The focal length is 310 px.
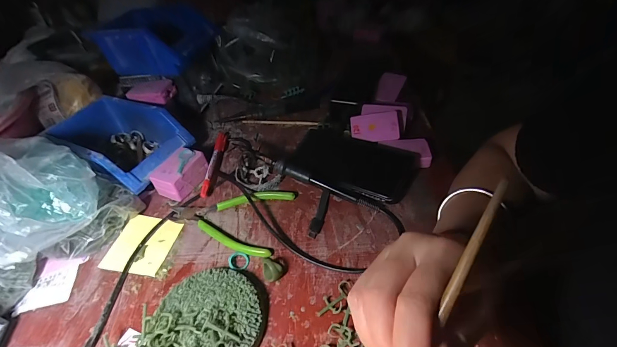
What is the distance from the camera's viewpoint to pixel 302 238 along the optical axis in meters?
0.372

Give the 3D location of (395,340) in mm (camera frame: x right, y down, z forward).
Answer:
(44, 84, 158)

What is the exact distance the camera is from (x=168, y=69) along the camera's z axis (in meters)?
0.514

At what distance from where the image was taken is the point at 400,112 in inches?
19.05

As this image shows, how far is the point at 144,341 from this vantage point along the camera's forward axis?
27.2 centimetres

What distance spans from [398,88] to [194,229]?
0.422 meters

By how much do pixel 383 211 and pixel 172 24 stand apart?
1.653 ft

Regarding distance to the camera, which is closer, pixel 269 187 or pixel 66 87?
pixel 269 187

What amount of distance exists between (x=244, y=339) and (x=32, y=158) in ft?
1.018

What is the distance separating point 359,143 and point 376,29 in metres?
0.482

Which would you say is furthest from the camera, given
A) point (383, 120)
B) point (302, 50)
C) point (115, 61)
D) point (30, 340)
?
point (302, 50)

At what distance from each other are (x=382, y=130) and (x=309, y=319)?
282 millimetres

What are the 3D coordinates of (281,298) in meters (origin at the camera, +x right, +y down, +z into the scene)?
(-0.028, 0.128, 0.322)

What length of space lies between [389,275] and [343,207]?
0.709ft

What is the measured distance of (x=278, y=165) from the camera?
414 mm

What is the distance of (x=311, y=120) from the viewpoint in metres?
0.542

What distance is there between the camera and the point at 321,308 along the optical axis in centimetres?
30.8

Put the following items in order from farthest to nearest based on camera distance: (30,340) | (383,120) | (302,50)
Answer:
(302,50)
(383,120)
(30,340)

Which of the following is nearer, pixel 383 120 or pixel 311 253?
pixel 311 253

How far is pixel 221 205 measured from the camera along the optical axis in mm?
411

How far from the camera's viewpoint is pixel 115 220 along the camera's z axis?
39.1 cm

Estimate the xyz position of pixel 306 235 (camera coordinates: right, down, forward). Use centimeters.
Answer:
(-0.3, 7.4, 37.2)

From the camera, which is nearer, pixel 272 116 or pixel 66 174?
pixel 66 174
